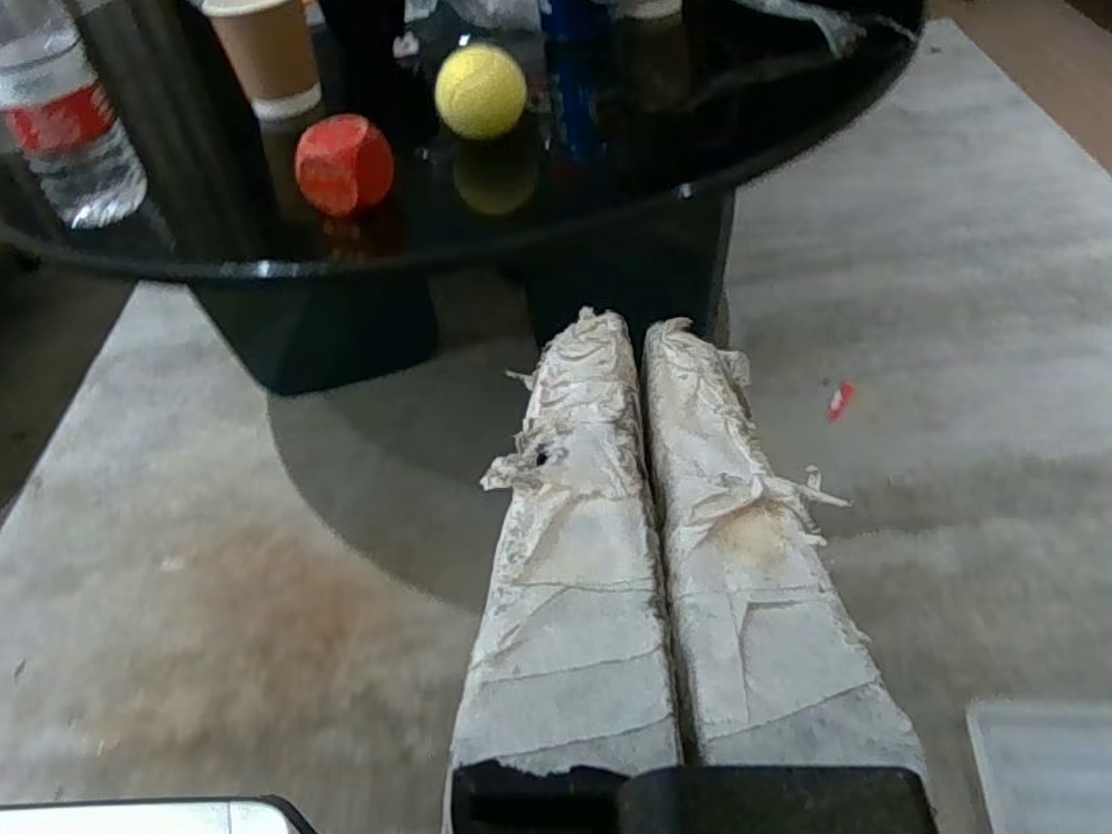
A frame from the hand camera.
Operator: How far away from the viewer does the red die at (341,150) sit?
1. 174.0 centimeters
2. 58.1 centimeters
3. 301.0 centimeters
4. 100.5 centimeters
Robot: 2.
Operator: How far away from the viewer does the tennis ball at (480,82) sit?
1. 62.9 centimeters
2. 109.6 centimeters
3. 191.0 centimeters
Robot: 1.
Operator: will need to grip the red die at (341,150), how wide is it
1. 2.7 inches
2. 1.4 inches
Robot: 1.
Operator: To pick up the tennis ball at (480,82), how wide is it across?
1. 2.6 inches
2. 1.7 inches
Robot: 1.
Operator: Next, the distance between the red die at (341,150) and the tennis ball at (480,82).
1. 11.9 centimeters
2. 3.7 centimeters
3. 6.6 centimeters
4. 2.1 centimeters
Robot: 1.
